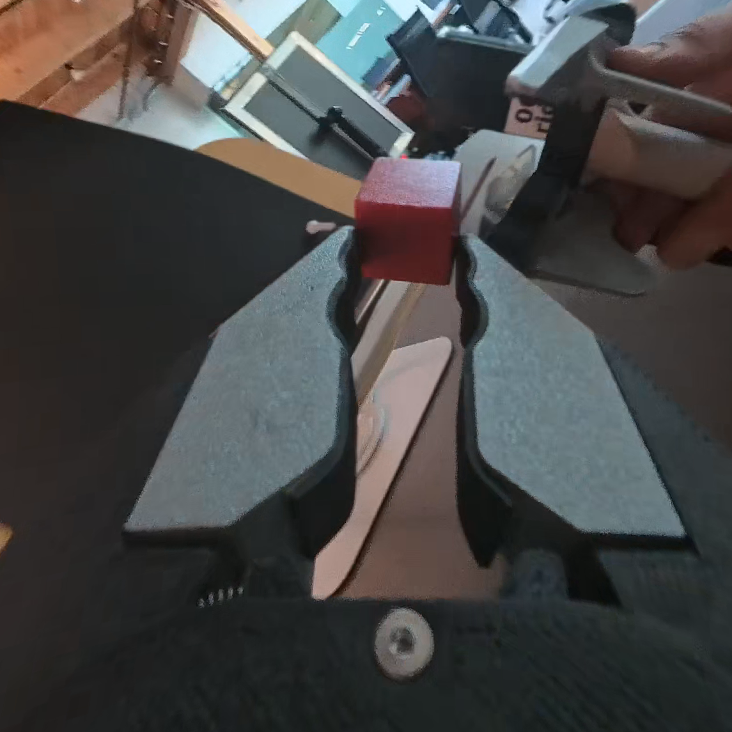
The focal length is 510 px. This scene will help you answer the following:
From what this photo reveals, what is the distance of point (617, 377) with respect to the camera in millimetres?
84

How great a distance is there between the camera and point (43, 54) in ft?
15.233

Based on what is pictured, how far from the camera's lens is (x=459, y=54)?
24.1 cm

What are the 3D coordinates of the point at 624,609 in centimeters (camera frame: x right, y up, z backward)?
(2.9, -2.6, -5.9)

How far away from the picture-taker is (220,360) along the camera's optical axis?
3.66 inches

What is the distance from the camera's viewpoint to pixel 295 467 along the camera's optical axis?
0.075 meters

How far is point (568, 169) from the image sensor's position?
8.09 inches

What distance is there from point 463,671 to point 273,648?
0.059 ft

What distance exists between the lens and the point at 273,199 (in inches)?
16.40

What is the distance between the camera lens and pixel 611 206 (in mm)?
201

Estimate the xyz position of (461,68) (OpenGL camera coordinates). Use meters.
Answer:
(0.051, 0.158, -0.245)

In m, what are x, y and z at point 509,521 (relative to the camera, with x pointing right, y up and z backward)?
(0.020, -0.020, -0.072)

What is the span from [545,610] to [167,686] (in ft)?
0.120

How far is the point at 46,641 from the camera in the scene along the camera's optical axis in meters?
0.062
